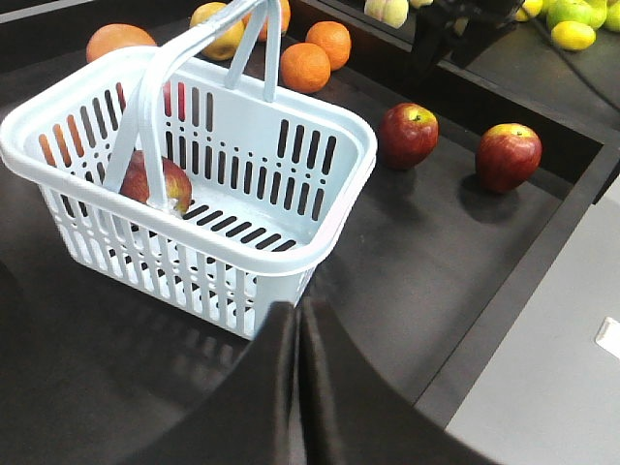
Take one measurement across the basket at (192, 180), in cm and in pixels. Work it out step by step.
Physical size ≈ 25.2 cm
Opposite edges: (80, 262), (308, 96)
Size in the image = √((308 − 80)² + (262 − 96)²) = 282 px
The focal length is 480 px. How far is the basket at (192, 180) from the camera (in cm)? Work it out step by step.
Depth = focal length × physical size ÷ size in the image = 480 × 25.2 ÷ 282 = 42.9 cm
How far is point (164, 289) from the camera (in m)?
0.41
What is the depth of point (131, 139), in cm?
29.1
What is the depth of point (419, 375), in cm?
42.4
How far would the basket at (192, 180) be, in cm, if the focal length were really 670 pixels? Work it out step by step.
Depth = focal length × physical size ÷ size in the image = 670 × 25.2 ÷ 282 = 59.9 cm
